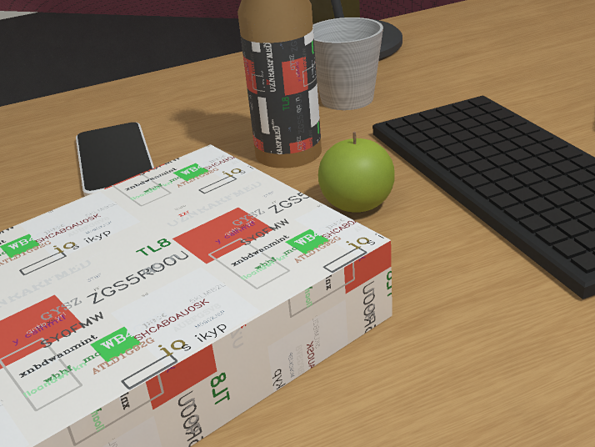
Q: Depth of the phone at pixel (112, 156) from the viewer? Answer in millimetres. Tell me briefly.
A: Roughly 736 millimeters from the viewpoint.
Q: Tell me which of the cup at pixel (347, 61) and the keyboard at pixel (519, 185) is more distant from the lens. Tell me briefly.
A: The more distant is the cup.
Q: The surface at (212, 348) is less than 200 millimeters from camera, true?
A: no
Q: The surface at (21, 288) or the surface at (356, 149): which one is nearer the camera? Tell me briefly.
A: It looks like the surface at (21, 288) is nearer.
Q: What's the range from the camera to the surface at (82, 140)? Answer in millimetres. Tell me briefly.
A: I'd estimate 773 millimeters.
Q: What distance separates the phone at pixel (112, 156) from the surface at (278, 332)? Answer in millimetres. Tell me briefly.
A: My estimate is 370 millimeters.
